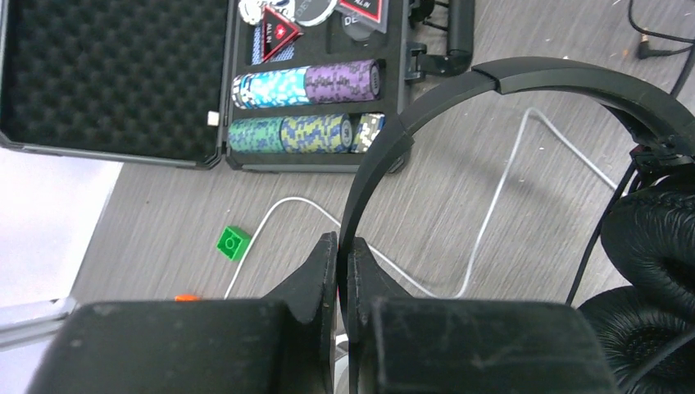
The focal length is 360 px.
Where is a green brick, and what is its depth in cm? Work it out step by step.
Position in the image: (233, 245)
Edge pixels: (225, 255), (241, 229)
Size in the image = √((241 − 225)² + (255 − 229)²) = 31 px
Physical size ≈ 3.9 cm
Distance = focal length × physical size / size in the image = 360 × 3.9 / 31 = 45.3 cm
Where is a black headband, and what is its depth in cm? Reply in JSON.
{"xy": [657, 121], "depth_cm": 11.0}
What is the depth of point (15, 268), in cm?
52.8
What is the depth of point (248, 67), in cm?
40.7
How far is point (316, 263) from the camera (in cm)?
10.7
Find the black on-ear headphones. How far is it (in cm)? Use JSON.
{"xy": [647, 235], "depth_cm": 13.0}
